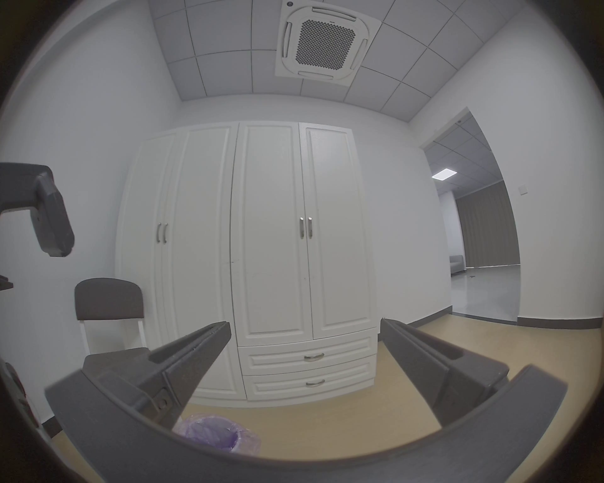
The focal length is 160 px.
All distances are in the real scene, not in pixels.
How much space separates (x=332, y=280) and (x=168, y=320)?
3.045ft

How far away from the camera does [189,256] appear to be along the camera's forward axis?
739mm

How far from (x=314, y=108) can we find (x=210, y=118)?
122.7 centimetres

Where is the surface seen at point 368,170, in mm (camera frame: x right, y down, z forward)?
(738, -789, 1644)

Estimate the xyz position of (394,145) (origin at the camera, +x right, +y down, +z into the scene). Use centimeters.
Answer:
(124.5, -128.2, 181.0)

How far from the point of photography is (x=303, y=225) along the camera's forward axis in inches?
33.97

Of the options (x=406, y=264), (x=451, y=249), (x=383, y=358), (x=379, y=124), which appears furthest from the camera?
(x=451, y=249)

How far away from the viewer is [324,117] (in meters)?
1.65

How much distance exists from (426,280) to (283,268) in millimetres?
1785

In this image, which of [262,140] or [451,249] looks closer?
[262,140]

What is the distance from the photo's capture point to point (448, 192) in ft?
13.06

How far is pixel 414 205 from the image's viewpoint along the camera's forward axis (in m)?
1.72

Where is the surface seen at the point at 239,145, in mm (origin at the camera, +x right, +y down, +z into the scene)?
(-375, -580, 863)

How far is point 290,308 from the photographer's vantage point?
0.80m

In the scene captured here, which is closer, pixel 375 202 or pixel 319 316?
pixel 319 316

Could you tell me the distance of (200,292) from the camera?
72.5 centimetres

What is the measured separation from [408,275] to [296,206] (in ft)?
4.91

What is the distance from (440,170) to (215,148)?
496.9cm

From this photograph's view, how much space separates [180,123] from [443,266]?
11.870 ft

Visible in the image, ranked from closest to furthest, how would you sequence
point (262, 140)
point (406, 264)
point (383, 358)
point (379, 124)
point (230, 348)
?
point (230, 348)
point (262, 140)
point (383, 358)
point (406, 264)
point (379, 124)

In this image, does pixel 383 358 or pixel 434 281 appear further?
pixel 434 281

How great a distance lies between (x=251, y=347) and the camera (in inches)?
28.72

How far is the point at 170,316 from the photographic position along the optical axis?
2.205 feet
